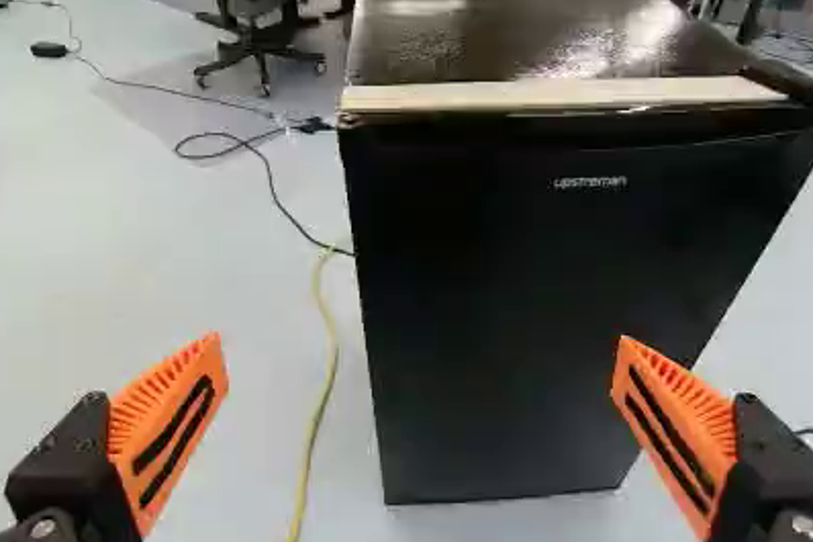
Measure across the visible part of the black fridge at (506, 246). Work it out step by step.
True size ≈ 44.8 cm
Opposite edges: (356, 250), (769, 241)
Apparent size = sqrt((769 - 356)^2 + (250 - 241)^2) = 413 px
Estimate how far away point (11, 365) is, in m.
1.173
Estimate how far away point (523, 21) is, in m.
0.629
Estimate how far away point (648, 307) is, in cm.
59.1
